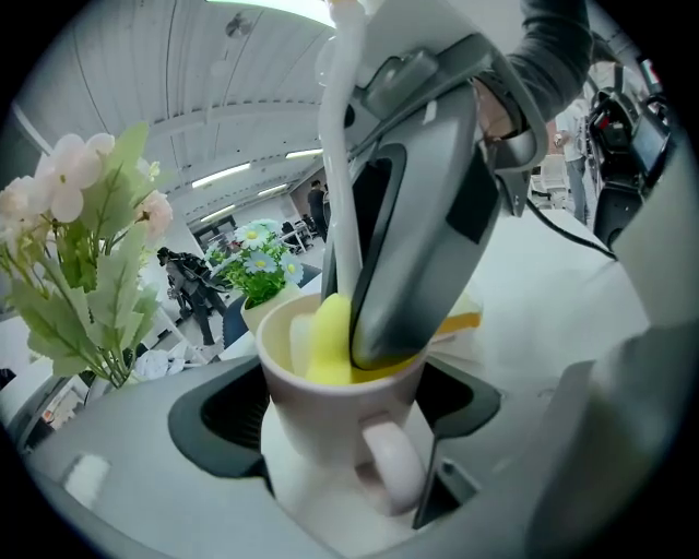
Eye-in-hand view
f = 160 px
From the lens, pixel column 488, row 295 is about 0.161 meters away.
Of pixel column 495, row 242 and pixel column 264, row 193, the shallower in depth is pixel column 495, row 242.
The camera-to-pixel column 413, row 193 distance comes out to 0.052 meters.
